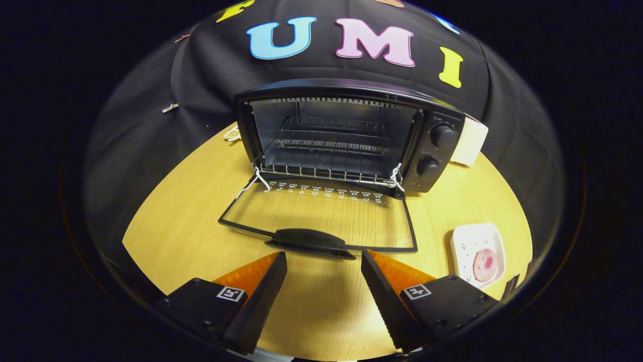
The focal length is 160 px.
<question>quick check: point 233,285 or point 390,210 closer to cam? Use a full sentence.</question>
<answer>Looking at point 233,285 and point 390,210, the camera sits closer to point 233,285.</answer>
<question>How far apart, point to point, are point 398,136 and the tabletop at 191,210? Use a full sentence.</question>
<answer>The vector from point 398,136 to the tabletop at 191,210 has a length of 436 mm.</answer>
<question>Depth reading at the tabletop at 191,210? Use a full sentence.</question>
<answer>Judging by eye, the tabletop at 191,210 is 259 mm from the camera.</answer>
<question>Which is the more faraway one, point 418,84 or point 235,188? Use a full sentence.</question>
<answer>Out of point 418,84 and point 235,188, the one further from the camera is point 418,84.</answer>
